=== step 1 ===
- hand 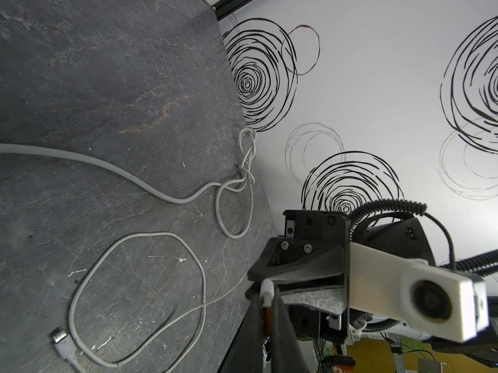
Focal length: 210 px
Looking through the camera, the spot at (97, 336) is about two hundred eighteen millimetres away.
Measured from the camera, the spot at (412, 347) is six hundred sixty-nine millimetres away.
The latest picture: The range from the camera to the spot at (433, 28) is five hundred four millimetres.
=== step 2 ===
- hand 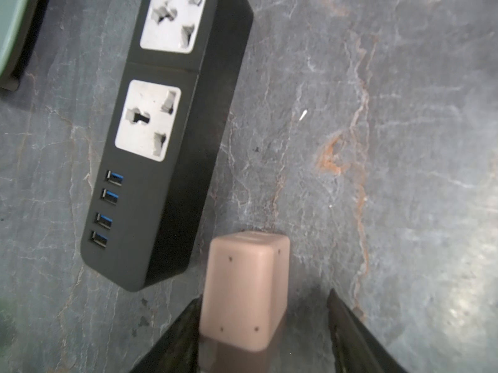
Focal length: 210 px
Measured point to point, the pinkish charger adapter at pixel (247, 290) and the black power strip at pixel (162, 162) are sixty-eight millimetres apart.
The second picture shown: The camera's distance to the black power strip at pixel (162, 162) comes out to one hundred four millimetres.
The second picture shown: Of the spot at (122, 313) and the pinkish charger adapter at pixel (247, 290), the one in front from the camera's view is the pinkish charger adapter at pixel (247, 290).
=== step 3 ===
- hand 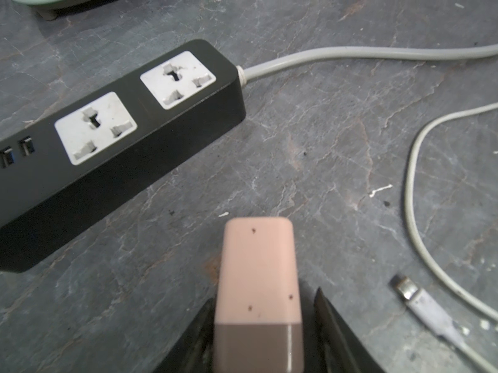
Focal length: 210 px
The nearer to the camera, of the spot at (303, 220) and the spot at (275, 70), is the spot at (303, 220).
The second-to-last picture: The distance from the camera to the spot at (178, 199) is one hundred nine millimetres.
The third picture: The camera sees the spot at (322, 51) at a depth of one hundred fifty-six millimetres.
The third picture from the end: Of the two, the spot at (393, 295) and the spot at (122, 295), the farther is the spot at (122, 295).
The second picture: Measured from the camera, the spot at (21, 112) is two hundred ten millimetres away.
